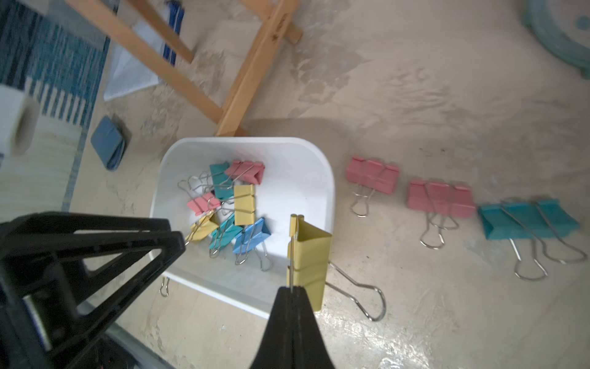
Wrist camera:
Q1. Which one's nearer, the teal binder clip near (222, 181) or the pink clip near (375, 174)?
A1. the pink clip

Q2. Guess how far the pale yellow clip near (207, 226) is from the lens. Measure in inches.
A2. ~11.8 in

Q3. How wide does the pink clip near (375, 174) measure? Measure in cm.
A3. ~3.0 cm

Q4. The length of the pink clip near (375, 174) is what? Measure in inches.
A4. ~2.0 in

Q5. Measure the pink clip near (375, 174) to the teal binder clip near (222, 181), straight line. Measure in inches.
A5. ~8.2 in

